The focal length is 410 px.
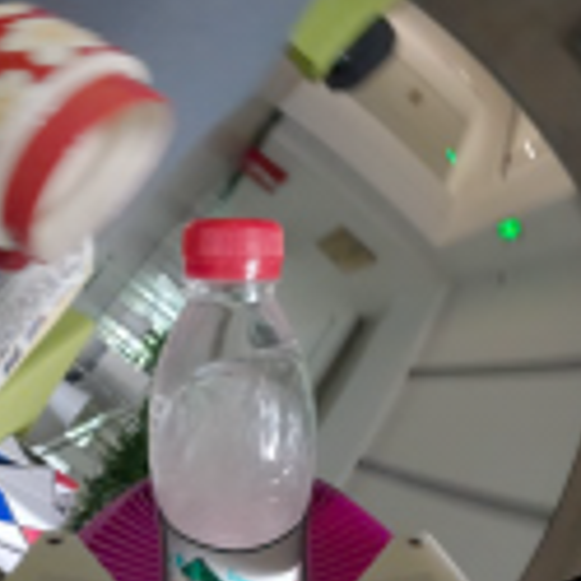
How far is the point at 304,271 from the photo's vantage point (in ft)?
21.745

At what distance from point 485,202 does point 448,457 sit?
2.941 m

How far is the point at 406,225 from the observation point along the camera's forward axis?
4790 mm

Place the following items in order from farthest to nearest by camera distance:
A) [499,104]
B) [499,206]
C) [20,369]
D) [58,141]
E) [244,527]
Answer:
1. [499,104]
2. [499,206]
3. [20,369]
4. [244,527]
5. [58,141]

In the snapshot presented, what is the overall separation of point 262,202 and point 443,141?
3.845 m

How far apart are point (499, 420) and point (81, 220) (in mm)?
3593

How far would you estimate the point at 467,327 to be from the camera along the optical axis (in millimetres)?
4282

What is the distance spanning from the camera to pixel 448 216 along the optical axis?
195.08 inches

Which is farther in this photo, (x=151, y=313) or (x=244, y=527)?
(x=151, y=313)

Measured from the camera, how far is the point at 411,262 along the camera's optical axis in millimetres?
5185

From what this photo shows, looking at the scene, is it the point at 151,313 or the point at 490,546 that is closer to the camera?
the point at 490,546

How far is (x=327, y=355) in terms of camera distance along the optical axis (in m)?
6.404

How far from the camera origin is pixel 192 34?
29.8cm

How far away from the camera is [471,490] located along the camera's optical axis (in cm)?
270.0

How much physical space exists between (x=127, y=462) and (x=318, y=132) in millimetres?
3939

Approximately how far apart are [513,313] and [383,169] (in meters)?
2.229

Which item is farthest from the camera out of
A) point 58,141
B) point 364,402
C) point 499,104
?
point 499,104

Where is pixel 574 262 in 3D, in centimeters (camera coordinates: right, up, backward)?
(291.7, 33.9, -335.2)

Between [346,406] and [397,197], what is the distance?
8.684 ft

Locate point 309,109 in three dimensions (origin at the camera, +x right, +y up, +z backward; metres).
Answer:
(0.272, 2.122, -4.442)

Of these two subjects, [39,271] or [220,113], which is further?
[220,113]

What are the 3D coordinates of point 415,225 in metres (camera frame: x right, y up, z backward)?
(1.525, 0.791, -4.712)

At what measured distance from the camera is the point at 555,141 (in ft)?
8.479
